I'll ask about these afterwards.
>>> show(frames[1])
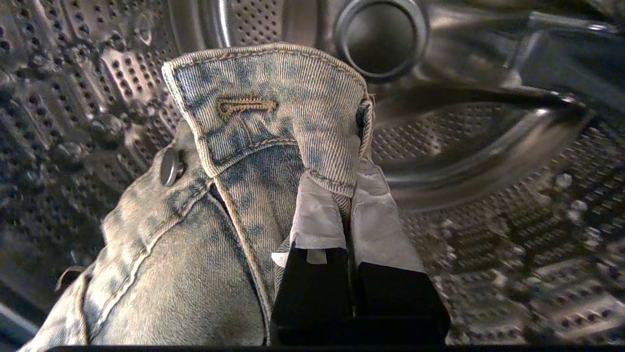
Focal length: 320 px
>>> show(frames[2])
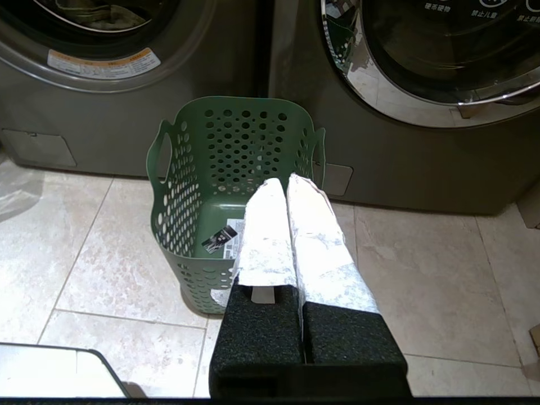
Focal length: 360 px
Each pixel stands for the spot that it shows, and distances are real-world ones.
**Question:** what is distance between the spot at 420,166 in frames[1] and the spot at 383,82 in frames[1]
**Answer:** About 163mm

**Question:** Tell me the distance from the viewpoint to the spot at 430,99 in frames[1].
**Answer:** About 491mm

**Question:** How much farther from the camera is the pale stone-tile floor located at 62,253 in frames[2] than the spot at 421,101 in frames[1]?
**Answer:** 353mm

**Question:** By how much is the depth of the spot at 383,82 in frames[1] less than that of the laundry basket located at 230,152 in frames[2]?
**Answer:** 394mm

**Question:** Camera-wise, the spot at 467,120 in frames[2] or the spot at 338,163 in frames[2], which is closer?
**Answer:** The spot at 467,120 in frames[2]

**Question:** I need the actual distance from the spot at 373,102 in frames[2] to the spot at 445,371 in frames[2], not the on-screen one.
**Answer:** About 572mm

